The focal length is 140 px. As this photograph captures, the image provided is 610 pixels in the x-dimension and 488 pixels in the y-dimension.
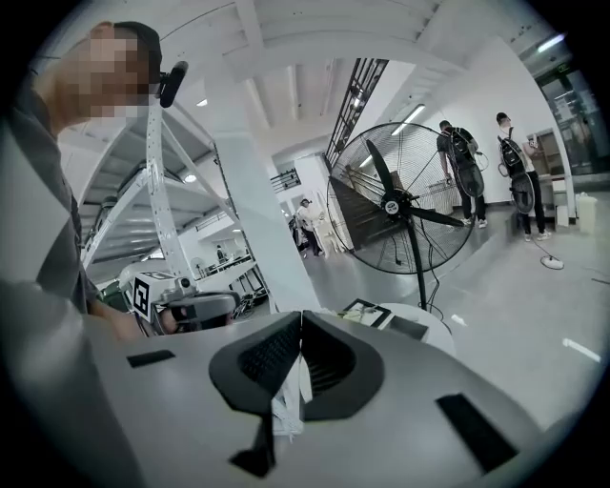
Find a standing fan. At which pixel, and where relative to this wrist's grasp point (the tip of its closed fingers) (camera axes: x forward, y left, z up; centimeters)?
(399,206), offset (52.0, -47.1, 22.7)

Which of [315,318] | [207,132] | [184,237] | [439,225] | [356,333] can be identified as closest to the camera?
[356,333]

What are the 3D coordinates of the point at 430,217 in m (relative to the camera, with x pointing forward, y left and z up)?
(0.549, -0.586, 0.112)

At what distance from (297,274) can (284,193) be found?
551.4 centimetres

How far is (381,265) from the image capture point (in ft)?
2.607

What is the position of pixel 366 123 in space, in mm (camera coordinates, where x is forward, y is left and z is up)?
(2511, -1341, 2607)

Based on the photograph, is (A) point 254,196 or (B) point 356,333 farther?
(A) point 254,196

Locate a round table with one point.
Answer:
(437, 330)

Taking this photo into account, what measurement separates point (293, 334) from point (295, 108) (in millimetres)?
6231

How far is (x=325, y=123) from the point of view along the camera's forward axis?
15.132ft

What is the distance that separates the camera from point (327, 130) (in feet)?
15.607

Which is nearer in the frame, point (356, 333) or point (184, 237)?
point (356, 333)

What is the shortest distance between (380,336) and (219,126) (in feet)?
3.786

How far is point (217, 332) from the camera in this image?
6.3 centimetres

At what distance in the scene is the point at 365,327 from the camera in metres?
0.078

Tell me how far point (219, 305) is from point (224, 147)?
2.984ft

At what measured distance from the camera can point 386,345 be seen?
0.056 meters

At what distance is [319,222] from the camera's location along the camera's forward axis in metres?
3.237

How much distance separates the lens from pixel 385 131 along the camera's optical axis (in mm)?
511
